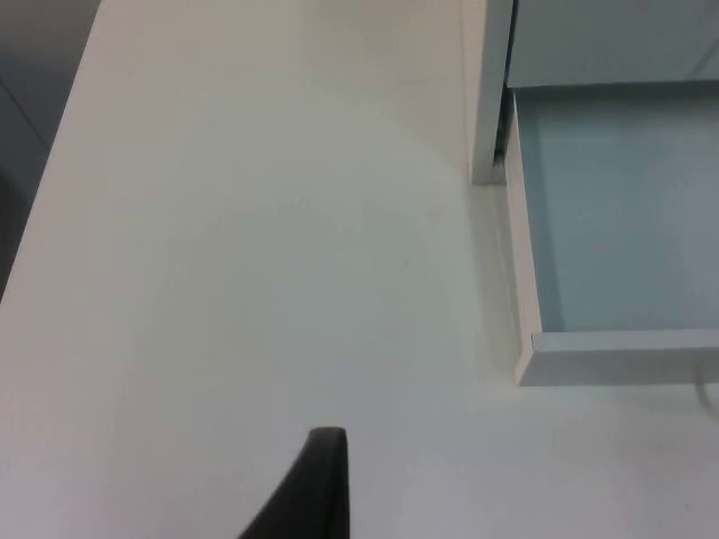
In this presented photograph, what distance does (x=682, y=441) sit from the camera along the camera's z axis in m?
0.420

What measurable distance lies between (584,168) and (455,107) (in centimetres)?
12.6

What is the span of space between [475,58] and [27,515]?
41.1 centimetres

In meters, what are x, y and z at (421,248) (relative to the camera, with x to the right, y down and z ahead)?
(0.043, -0.025, 0.509)

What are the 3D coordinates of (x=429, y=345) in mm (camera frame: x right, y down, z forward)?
(45, 43, 467)

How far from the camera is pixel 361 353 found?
469mm

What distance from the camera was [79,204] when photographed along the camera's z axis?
558mm

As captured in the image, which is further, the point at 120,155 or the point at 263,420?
the point at 120,155

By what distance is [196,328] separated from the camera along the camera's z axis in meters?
0.489

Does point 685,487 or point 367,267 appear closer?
point 685,487

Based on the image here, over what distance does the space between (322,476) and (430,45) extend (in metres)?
0.584

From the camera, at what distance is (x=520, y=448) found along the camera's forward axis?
0.426m

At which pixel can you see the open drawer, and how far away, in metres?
(528,337), 0.428 metres

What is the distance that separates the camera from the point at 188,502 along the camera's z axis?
42.5cm

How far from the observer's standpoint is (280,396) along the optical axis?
45.7 cm

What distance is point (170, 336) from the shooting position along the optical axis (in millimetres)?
488

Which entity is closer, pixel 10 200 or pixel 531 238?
pixel 531 238

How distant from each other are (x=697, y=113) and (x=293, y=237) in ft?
1.039
